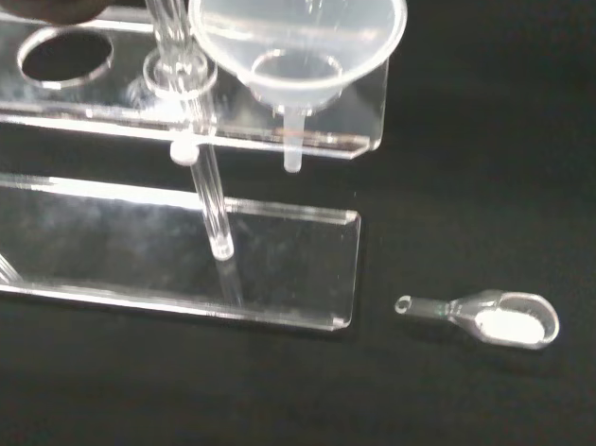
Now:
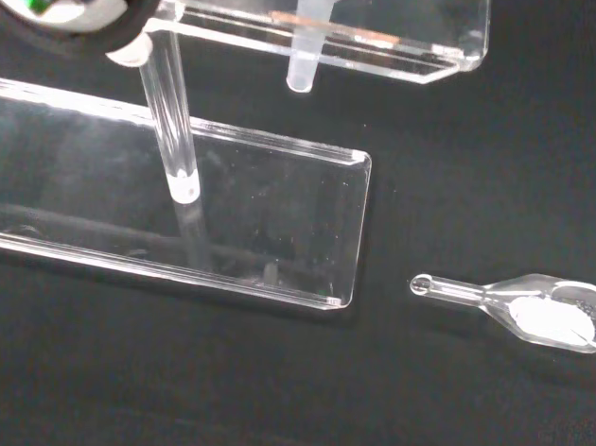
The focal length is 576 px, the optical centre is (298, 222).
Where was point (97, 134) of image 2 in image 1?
[158, 216]
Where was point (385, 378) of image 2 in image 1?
[381, 377]
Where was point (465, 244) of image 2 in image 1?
[437, 274]
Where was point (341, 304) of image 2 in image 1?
[344, 325]
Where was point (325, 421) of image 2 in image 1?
[337, 411]
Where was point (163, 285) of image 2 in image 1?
[210, 320]
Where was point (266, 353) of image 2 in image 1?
[289, 364]
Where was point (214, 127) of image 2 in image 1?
[242, 204]
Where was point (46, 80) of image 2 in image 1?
[120, 181]
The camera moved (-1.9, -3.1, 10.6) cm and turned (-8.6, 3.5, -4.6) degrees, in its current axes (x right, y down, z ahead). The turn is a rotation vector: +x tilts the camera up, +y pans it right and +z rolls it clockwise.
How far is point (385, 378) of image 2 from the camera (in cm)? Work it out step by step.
In image 1: (381, 377)
Lens distortion: small
With the camera's turn undone = (381, 377) rotated by (8.6, -3.5, 4.6) degrees = (335, 291)
Shift in y = 291 - 378 = -87 px
Pixels from centre = 291 - 222 = 69 px
Depth = (focal length × move down - pixels from centre × move ahead) / shift = (576 × (-3.1) - 69 × 10.6) / (-87) = (-1785.6 - 731.4) / (-87) = -2517 / (-87) = 28.9 cm
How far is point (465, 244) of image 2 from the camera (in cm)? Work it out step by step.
In image 1: (437, 274)
Lens distortion: small
With the camera's turn undone = (437, 274) rotated by (8.6, -3.5, 4.6) degrees = (399, 197)
Shift in x = 399 - 465 = -66 px
Pixels from centre = 399 - 298 = 101 px
Depth = (focal length × move right - pixels from centre × move ahead) / shift = (576 × (-1.9) - 101 × 10.6) / (-66) = (-1094.4 - 1070.6) / (-66) = -2165 / (-66) = 32.8 cm
